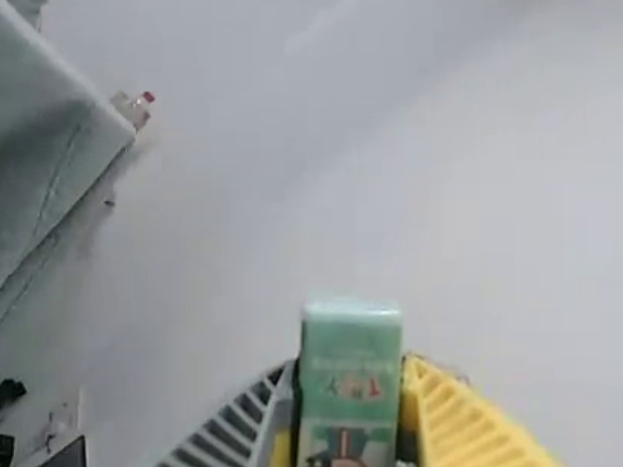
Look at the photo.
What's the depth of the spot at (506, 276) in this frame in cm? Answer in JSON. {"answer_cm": 99.6}
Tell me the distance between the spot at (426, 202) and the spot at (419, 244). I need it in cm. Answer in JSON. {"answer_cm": 9.6}
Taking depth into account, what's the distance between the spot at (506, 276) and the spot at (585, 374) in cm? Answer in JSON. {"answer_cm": 20.3}
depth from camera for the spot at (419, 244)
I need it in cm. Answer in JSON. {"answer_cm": 114.6}
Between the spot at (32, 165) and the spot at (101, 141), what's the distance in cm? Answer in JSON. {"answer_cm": 6.0}
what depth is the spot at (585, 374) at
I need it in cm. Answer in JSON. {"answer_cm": 83.1}
